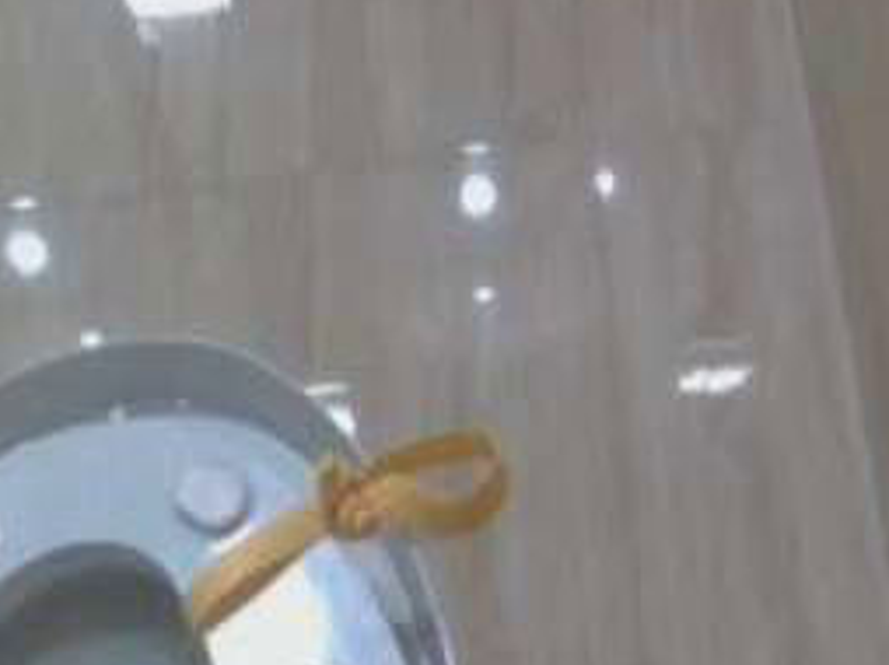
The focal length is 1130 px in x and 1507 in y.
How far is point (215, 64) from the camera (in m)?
0.924
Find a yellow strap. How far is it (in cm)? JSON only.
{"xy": [386, 498], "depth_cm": 51.9}
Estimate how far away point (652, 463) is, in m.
0.832
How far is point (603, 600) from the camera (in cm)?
79.6
